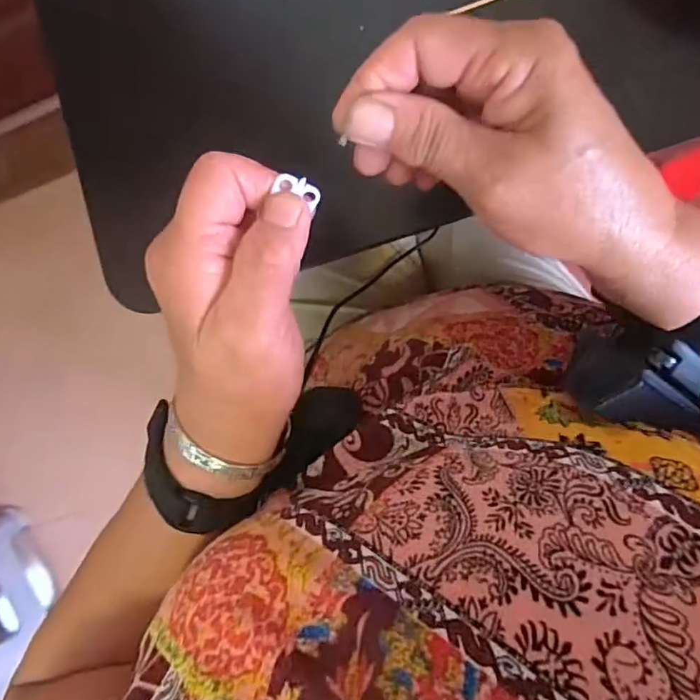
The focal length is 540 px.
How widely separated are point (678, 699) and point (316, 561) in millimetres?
115

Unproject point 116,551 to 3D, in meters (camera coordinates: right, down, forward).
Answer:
(-0.117, 0.100, 0.300)

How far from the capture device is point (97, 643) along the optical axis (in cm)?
29.5

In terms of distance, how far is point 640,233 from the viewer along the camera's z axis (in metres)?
0.180

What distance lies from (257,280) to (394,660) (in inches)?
5.04

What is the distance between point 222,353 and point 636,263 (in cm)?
15.3

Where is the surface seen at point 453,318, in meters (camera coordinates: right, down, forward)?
(0.069, -0.022, 0.345)

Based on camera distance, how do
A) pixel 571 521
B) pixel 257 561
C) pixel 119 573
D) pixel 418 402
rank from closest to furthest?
1. pixel 571 521
2. pixel 257 561
3. pixel 418 402
4. pixel 119 573

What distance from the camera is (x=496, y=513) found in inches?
7.64

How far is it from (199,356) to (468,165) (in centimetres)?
11.6

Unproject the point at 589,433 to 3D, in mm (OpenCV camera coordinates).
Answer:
(94, 32, 208)

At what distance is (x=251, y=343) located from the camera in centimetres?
19.3

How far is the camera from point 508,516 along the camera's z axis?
0.628 ft

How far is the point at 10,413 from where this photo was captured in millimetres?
1432

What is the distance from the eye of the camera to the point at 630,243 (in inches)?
7.15

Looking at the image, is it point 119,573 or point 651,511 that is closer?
point 651,511

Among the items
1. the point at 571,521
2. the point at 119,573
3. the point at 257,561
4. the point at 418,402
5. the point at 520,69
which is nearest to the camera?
the point at 520,69

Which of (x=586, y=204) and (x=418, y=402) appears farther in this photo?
(x=418, y=402)

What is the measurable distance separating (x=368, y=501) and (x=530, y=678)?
0.082 meters

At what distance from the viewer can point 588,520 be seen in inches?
7.06

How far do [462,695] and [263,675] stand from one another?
0.065m

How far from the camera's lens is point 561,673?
16.0cm

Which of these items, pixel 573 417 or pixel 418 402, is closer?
pixel 573 417
